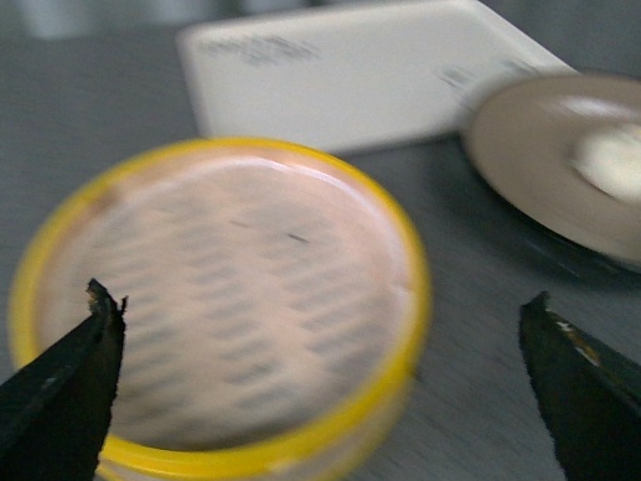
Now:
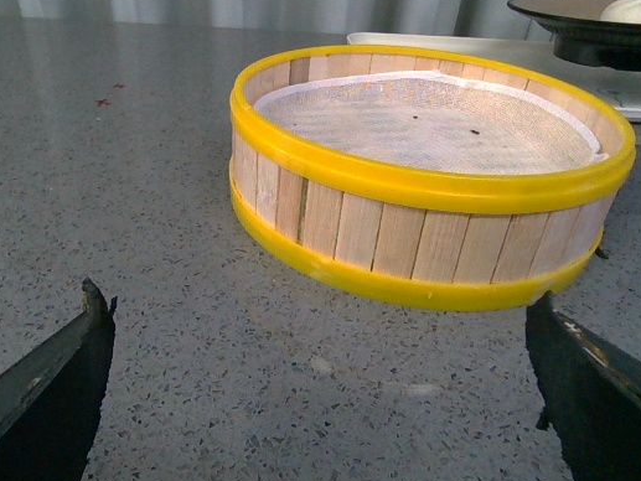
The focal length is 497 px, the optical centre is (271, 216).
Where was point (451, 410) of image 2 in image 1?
out of view
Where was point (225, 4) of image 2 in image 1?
[46, 12]
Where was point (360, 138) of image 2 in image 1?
[181, 282]
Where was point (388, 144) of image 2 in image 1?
[210, 287]
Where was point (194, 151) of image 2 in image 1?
hidden
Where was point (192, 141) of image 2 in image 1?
hidden
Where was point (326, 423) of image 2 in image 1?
out of view
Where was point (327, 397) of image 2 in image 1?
out of view
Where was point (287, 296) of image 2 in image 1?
out of view
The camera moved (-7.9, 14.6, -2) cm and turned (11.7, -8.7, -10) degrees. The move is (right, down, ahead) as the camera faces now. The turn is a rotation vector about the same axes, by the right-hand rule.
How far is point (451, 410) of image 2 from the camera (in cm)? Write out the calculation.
Match in image 1: out of view, so can't triangulate
Depth by eye ≈ 17.8 cm
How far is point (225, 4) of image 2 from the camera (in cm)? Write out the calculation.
Match in image 1: (46, 12)
Lens distortion: small
Corrected for the turn = (46, 12) rotated by (-11.7, 8.7, 10) degrees = (168, 104)
Shift in y = 104 - 4 = 100 px
Pixels from centre = 104 - 216 = -112 px
Depth = (focal length · move down - pixels from centre · move ahead) / shift = (497 · 14.6 - (-112) · (-2)) / 100 = (7256.2 - 224) / 100 = 7032.2 / 100 = 70.3 cm
